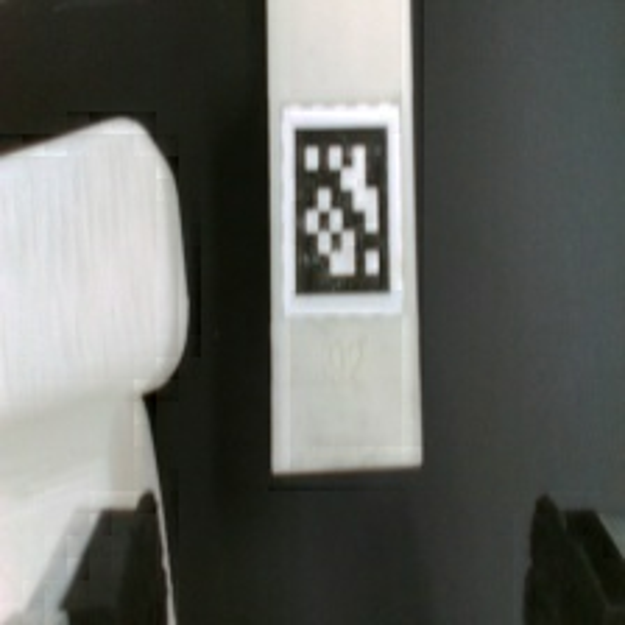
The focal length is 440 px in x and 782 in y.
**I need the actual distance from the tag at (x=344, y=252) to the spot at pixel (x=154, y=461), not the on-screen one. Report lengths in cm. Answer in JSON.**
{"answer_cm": 6.0}

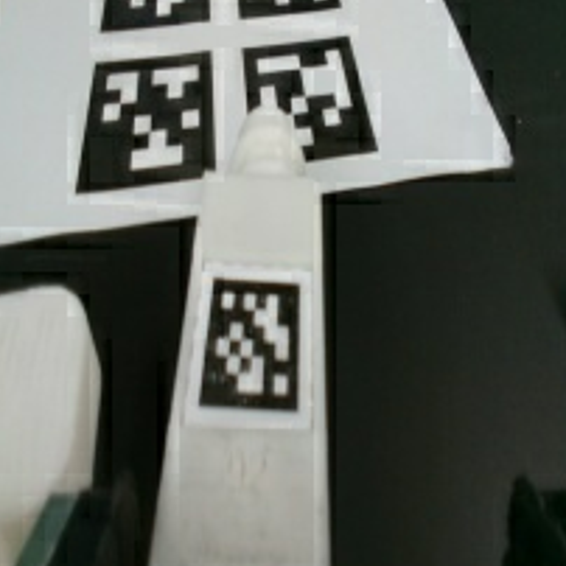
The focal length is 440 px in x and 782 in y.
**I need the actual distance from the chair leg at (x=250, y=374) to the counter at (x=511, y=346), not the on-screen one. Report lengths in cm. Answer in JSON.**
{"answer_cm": 8.5}

